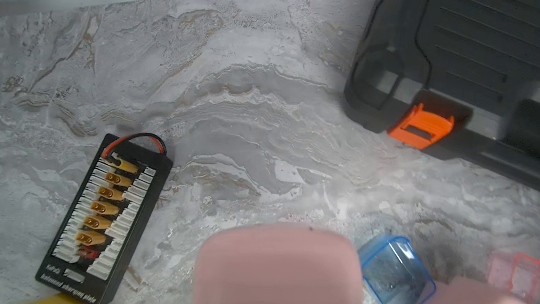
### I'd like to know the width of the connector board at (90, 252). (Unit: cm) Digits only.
7.1

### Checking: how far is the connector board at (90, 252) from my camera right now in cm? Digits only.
21.7

